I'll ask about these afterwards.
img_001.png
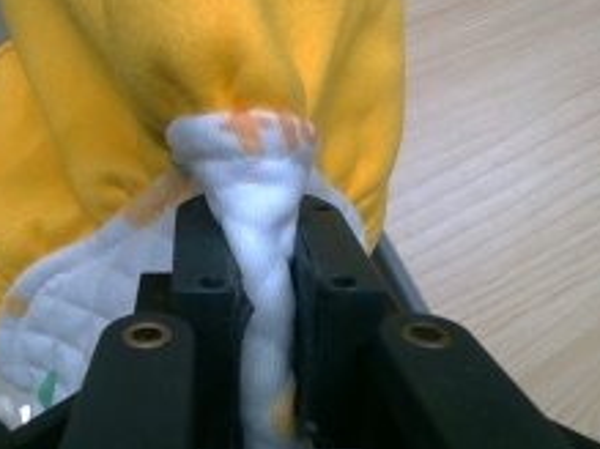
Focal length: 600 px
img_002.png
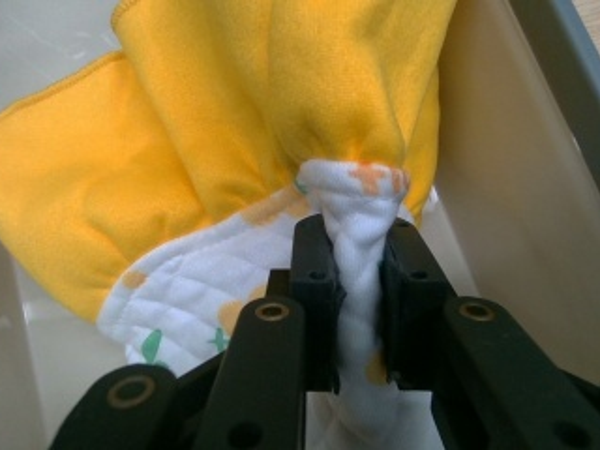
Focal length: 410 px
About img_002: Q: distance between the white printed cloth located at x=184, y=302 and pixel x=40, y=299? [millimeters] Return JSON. {"estimate_mm": 90}
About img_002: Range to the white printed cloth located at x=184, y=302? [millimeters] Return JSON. {"estimate_mm": 110}
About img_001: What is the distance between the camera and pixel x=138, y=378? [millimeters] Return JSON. {"estimate_mm": 63}
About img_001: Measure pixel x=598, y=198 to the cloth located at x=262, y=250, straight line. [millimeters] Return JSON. {"estimate_mm": 276}
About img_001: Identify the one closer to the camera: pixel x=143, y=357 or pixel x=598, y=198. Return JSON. {"estimate": "pixel x=143, y=357"}
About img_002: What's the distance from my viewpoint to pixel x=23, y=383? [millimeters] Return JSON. {"estimate_mm": 150}
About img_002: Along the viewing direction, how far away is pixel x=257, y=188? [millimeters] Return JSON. {"estimate_mm": 103}
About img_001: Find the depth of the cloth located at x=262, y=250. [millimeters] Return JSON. {"estimate_mm": 84}
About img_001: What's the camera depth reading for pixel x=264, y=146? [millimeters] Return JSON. {"estimate_mm": 79}
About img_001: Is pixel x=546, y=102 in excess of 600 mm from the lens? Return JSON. {"estimate": false}
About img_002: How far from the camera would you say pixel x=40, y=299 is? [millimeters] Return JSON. {"estimate_mm": 163}
